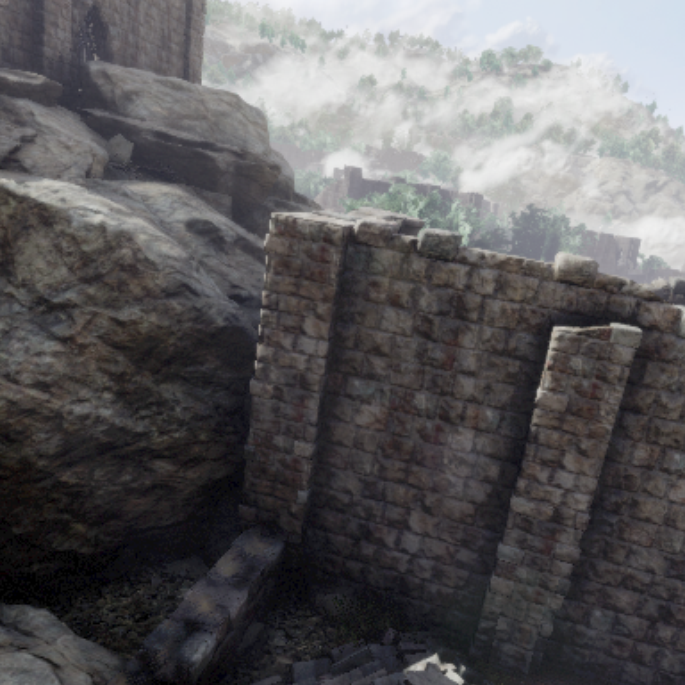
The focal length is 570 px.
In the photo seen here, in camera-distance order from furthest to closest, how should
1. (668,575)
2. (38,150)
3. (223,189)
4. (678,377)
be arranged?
(223,189) > (38,150) > (668,575) > (678,377)

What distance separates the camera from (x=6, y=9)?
727 inches

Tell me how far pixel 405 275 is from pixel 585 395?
3616 mm

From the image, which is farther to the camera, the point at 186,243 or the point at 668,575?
the point at 186,243

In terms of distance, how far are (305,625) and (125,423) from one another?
198 inches

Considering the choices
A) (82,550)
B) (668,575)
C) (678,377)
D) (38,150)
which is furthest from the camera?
(38,150)

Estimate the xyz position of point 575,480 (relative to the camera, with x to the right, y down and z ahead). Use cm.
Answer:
(397, 235, 920)

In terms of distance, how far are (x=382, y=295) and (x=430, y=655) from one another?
639cm

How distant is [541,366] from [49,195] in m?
9.28

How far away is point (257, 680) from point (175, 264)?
24.4 feet

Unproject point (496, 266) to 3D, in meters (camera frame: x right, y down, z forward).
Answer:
(2.60, -1.26, 9.27)

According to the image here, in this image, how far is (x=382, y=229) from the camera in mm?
9673

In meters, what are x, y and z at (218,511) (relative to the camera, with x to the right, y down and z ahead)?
(-2.56, 3.62, 12.66)

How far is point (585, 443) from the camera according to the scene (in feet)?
29.6

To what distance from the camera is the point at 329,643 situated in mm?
10517

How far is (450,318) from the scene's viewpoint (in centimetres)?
969

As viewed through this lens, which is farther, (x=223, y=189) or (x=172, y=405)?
(x=223, y=189)

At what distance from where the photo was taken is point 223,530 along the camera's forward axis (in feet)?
40.7

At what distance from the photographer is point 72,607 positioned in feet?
35.3

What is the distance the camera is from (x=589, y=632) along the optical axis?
1010 centimetres

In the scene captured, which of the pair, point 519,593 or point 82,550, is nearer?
point 519,593

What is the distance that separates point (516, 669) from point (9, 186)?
41.2 feet

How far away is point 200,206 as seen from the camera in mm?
16015
